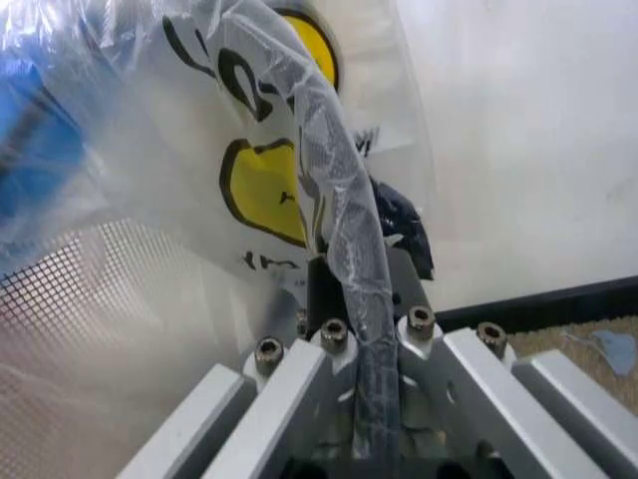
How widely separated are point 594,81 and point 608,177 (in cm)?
9.1

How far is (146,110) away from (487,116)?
1.138ft

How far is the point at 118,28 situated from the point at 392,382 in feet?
0.457

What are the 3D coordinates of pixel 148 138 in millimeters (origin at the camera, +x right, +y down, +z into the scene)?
(-78, -36, 150)

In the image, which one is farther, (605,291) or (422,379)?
(605,291)

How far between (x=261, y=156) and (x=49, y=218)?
11.8 cm

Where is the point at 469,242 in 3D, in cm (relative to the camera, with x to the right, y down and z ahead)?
(20.6, 0.3, 43.2)

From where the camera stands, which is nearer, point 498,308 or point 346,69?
point 346,69

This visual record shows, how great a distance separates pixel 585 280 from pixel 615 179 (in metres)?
0.115

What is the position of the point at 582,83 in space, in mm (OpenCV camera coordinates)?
(271, -119, 323)

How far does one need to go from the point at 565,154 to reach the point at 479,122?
0.325 feet

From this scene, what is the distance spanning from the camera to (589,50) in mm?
309

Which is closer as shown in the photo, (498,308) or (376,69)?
(376,69)

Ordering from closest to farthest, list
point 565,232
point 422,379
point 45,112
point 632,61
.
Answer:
point 422,379
point 45,112
point 632,61
point 565,232

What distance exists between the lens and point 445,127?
37.0 cm

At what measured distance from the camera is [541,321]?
1.500ft

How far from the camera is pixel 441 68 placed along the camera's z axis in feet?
1.127

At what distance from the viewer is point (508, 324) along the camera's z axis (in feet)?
1.551

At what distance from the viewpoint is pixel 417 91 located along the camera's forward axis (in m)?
0.315

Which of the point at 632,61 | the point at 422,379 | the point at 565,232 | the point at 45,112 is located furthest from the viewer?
the point at 565,232

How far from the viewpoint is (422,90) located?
1.171ft

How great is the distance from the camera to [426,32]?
1.086 feet

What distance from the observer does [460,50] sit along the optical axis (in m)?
0.332
